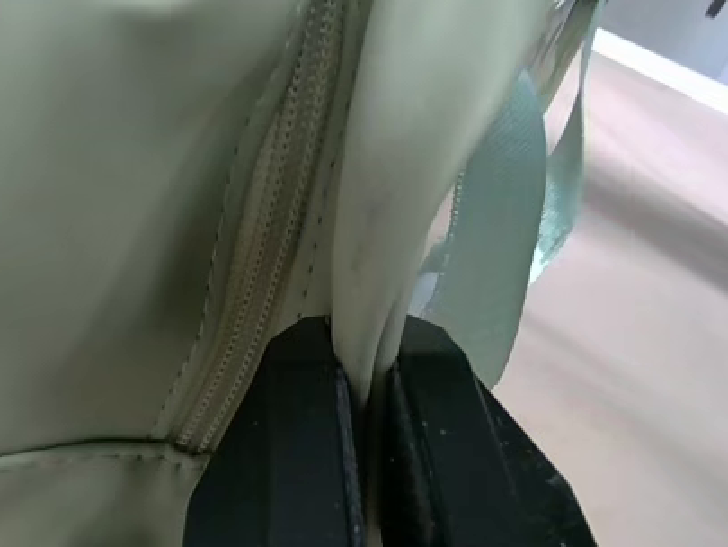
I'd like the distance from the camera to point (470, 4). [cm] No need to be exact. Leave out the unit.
8
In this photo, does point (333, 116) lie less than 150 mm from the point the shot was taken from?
Yes.
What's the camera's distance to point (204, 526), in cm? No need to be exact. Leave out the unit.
6
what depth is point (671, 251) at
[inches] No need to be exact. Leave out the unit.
15
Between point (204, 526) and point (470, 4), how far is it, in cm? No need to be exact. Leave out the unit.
6
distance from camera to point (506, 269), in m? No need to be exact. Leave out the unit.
0.12
